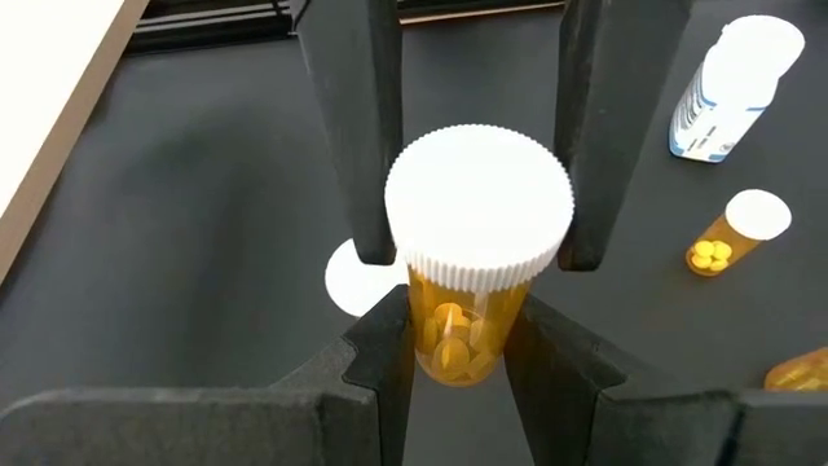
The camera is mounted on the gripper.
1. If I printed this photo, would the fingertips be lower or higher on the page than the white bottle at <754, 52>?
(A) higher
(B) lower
B
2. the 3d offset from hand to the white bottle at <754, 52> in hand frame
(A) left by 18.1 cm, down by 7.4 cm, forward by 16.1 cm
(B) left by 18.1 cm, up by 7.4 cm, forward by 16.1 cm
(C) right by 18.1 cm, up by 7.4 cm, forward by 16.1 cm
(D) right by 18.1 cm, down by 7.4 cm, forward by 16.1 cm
C
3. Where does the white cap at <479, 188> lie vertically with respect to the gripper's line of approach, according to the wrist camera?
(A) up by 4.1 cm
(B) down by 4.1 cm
A
